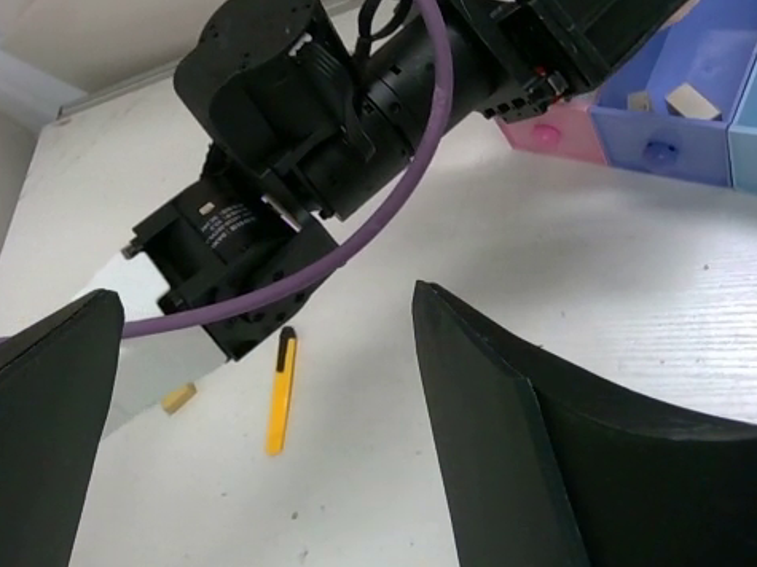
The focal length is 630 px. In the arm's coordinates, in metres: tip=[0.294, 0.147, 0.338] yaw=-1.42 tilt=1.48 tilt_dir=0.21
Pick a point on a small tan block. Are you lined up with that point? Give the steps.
Small tan block: at (687, 102)
Going straight down, the gripper lands at: (583, 496)
Error right in the picture ≈ 0.124 m
Error up in the picture ≈ 0.195 m
Picture right, in the arm's axes = (cos(yaw), sin(yaw)) = (cos(-1.42), sin(-1.42)) = (0.150, -0.989)
Picture up, in the arm's axes = (-sin(yaw), cos(yaw)) = (0.989, 0.150)
Move = error right · picture right + error up · picture up = 0.124 · (0.150, -0.989) + 0.195 · (0.989, 0.150) = (0.211, -0.093) m
New position = tip + move = (0.294, 0.147) + (0.211, -0.093) = (0.505, 0.054) m
Length of the move = √(0.211² + (-0.093)²) = 0.231 m
Lined up (within 0.02 m)? 0.231 ≥ 0.02, so no
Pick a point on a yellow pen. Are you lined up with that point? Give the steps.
Yellow pen: at (287, 381)
Going straight down, the gripper lands at: (583, 496)
Error right in the picture ≈ -0.200 m
Error up in the picture ≈ 0.106 m
Picture right, in the arm's axes = (cos(yaw), sin(yaw)) = (cos(-1.42), sin(-1.42)) = (0.150, -0.989)
Picture up, in the arm's axes = (-sin(yaw), cos(yaw)) = (0.989, 0.150)
Move = error right · picture right + error up · picture up = -0.200 · (0.150, -0.989) + 0.106 · (0.989, 0.150) = (0.075, 0.214) m
New position = tip + move = (0.294, 0.147) + (0.075, 0.214) = (0.369, 0.361) m
Length of the move = √(0.075² + 0.214²) = 0.227 m
Lined up (within 0.02 m)? 0.227 ≥ 0.02, so no
